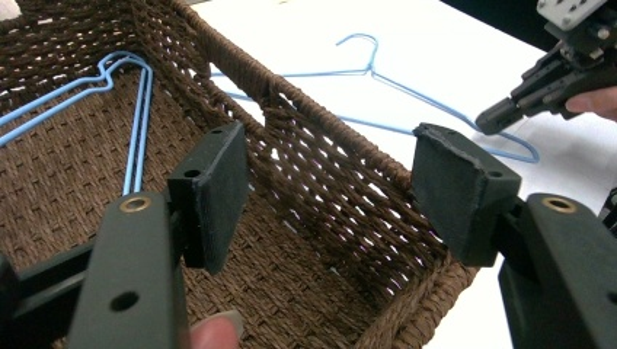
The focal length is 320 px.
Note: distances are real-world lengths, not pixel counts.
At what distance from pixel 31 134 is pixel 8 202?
2.85 inches

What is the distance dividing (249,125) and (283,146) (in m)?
0.041

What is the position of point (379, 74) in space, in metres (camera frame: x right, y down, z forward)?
(0.093, -0.131, 0.415)

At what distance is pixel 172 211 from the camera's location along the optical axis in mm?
79

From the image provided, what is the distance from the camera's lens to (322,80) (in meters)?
0.391

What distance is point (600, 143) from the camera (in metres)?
0.382

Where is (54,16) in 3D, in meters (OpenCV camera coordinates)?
(-0.231, -0.144, 0.286)

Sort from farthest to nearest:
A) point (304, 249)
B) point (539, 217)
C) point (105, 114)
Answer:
point (105, 114) → point (304, 249) → point (539, 217)

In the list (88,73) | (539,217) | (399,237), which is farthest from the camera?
(88,73)

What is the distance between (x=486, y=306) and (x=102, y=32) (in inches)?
17.07

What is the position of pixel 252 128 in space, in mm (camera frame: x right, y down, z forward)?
(-42, -35, 239)

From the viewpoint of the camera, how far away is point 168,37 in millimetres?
281

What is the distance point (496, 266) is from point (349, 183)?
0.169 m

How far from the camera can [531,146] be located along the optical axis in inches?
14.13

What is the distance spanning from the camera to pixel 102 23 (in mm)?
316

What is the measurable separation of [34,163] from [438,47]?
51.7cm

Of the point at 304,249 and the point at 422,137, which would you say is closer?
the point at 422,137

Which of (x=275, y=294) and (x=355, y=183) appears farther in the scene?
(x=275, y=294)

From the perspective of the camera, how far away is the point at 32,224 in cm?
22.8

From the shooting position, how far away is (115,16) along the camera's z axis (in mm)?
319

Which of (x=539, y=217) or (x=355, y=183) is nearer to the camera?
(x=539, y=217)

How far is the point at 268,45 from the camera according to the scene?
1.395 ft

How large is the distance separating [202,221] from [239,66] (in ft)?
0.528
